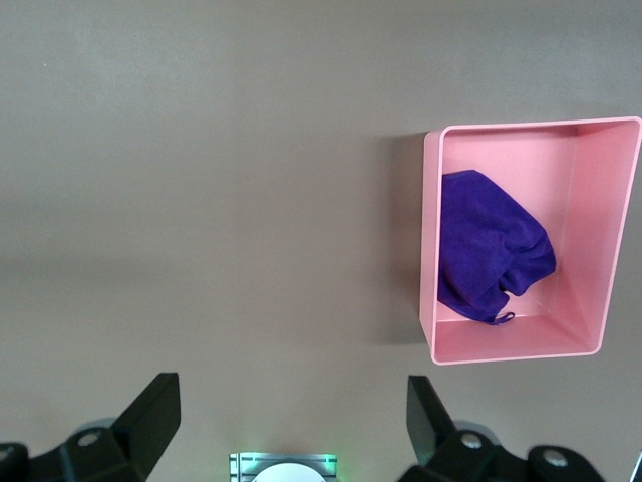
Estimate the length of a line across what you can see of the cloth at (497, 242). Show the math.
Actual span ≈ 21.9 cm
Edge pixels: (494, 324), (500, 189)
Span in pixels = sqrt((500 - 494)^2 + (324 - 189)^2) = 135 px
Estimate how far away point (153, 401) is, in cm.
12.7
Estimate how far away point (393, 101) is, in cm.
53.3
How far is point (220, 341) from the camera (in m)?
0.635
